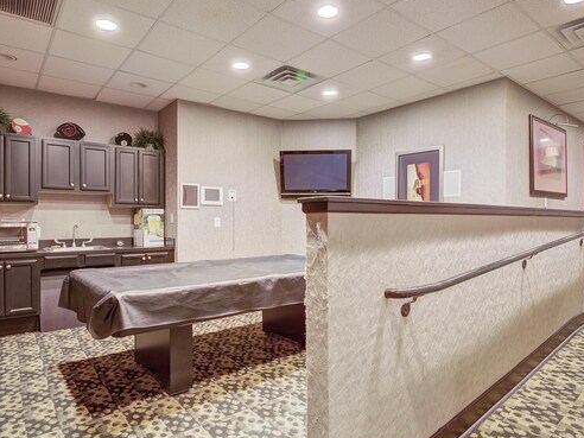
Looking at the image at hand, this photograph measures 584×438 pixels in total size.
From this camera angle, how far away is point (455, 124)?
17.1ft

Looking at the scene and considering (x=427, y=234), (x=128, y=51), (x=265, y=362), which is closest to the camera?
(x=427, y=234)

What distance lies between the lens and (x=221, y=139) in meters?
6.02

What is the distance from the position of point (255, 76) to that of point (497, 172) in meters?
3.26

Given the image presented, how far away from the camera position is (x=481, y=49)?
3.88 metres

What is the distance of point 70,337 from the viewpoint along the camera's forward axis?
4.23 m

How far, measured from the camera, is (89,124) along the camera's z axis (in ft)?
18.3

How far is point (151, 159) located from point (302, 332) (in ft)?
11.6

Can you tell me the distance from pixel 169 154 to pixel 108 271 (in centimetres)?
288

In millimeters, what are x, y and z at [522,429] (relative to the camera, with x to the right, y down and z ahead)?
(1362, 1238, 2189)

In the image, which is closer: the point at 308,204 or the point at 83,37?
the point at 308,204

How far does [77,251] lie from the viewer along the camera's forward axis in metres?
4.78

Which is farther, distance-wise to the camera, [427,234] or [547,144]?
[547,144]

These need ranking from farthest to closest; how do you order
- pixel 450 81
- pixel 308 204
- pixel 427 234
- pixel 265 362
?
pixel 450 81 > pixel 265 362 > pixel 427 234 > pixel 308 204

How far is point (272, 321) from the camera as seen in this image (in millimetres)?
4040

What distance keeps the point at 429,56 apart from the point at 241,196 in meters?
3.48

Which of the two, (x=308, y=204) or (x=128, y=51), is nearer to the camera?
(x=308, y=204)

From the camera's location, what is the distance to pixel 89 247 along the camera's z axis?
17.2 feet

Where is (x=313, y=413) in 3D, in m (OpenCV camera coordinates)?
(0.09, 0.76, 1.47)

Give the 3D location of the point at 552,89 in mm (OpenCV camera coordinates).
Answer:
(3579, -1773, 5112)

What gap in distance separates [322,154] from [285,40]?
2.95 meters

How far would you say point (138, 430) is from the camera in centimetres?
227

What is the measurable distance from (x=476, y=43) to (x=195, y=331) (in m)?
4.21
